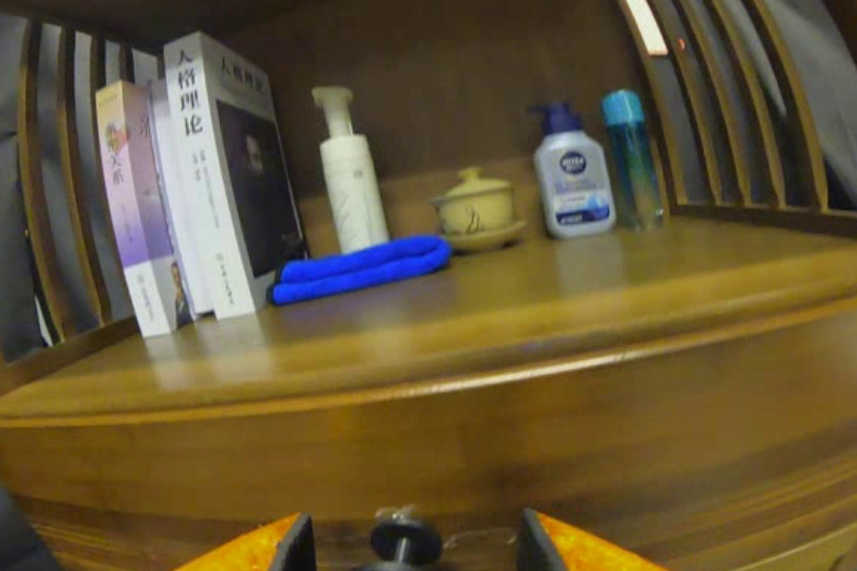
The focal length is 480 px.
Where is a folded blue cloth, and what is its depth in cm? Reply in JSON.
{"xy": [360, 269], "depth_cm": 34.5}
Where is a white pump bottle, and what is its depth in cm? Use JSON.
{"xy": [351, 176], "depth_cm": 38.7}
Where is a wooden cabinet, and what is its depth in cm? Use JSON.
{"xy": [174, 489], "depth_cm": 17.8}
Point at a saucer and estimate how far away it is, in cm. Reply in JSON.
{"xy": [486, 244], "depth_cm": 40.2}
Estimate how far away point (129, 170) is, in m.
0.299
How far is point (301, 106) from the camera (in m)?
0.465
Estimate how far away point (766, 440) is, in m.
0.146
